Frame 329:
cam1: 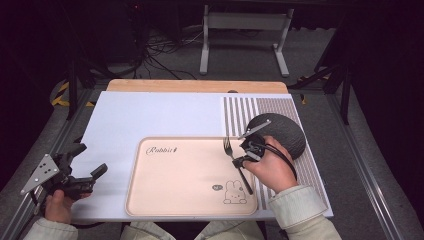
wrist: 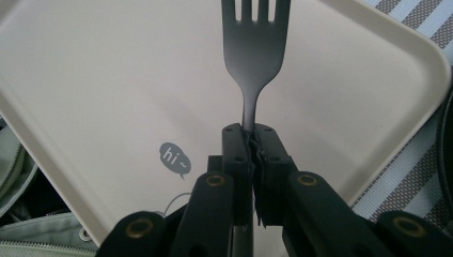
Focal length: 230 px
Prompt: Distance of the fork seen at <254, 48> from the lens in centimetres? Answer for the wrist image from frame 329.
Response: 9.9 centimetres

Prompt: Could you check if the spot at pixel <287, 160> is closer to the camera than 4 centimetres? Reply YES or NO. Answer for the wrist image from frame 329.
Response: NO

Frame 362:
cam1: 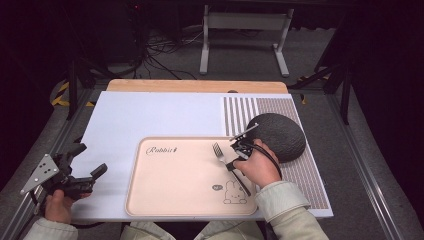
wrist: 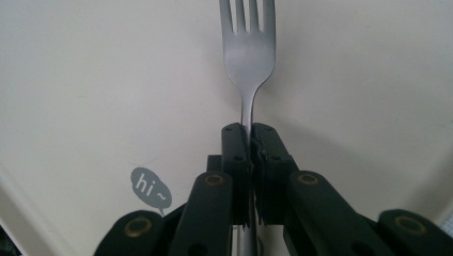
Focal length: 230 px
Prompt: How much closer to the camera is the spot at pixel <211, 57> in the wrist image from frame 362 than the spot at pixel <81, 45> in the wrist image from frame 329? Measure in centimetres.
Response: 9.3 centimetres

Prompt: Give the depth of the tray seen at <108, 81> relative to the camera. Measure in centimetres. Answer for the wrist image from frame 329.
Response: 21.6 centimetres

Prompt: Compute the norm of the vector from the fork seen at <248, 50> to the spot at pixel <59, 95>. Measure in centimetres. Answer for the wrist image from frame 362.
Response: 15.1 centimetres

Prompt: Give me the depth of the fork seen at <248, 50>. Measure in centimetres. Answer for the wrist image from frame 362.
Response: 9.7 centimetres

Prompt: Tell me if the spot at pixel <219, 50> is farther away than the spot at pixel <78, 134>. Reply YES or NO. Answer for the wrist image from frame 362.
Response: NO

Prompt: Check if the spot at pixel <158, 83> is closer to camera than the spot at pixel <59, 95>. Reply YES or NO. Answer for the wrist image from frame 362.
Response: YES

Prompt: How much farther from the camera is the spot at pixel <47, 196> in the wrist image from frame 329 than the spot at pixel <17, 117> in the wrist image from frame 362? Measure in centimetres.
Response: 8.1 centimetres

